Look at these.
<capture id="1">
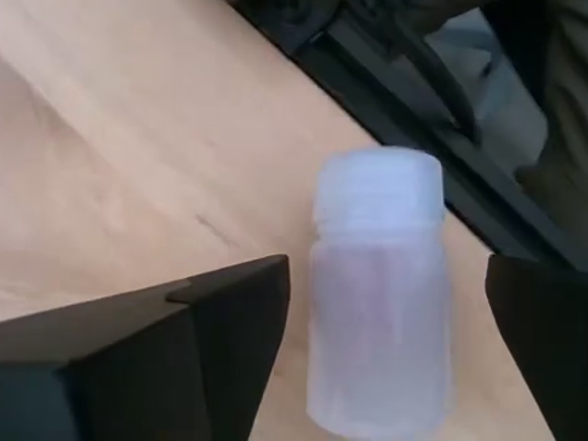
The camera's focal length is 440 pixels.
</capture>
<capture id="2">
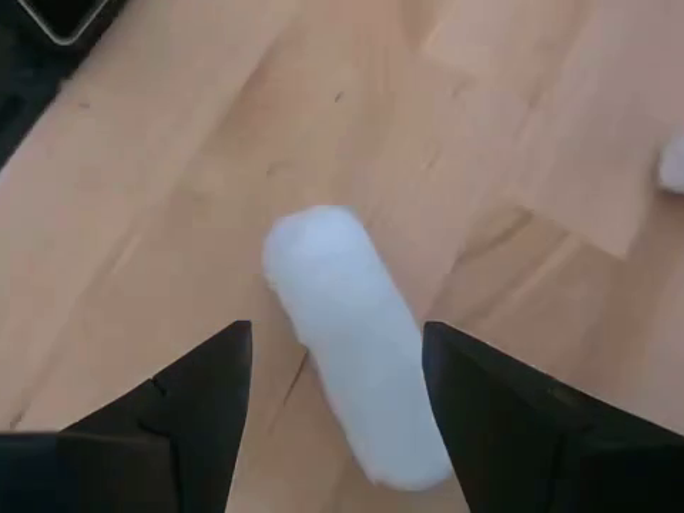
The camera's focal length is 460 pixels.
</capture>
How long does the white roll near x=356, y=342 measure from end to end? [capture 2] 9.1 cm
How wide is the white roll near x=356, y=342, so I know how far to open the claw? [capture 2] 3.3 cm
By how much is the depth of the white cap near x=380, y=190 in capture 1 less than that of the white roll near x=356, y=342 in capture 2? 4.5 cm
